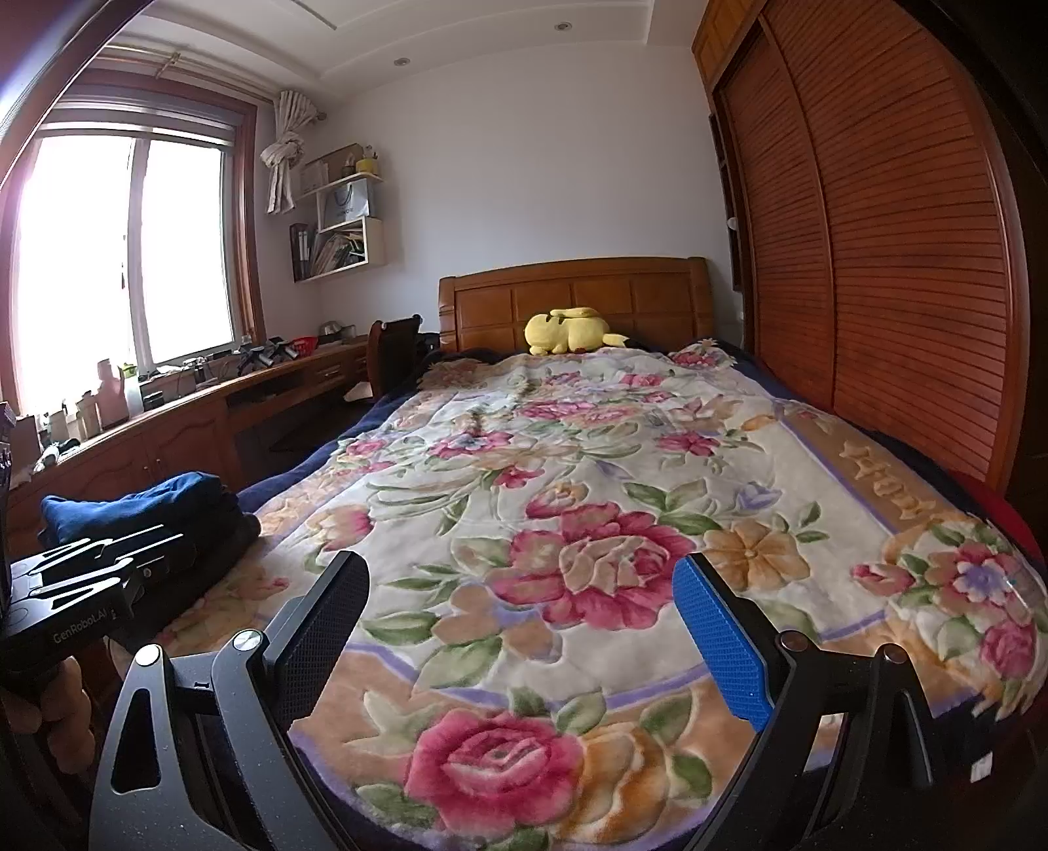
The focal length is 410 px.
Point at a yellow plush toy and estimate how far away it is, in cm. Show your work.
Position in the image: (576, 329)
Edge pixels: (525, 334), (608, 327)
Size in pixels = √((608 - 525)² + (334 - 327)²) = 83 px
True size ≈ 38.8 cm
Distance from the camera = focal length · true size / size in pixels = 410 · 38.8 / 83 = 191.7 cm
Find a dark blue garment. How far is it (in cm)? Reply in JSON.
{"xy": [198, 486], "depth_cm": 47.3}
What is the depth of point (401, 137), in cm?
186.5
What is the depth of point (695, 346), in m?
1.67
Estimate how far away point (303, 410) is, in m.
1.76
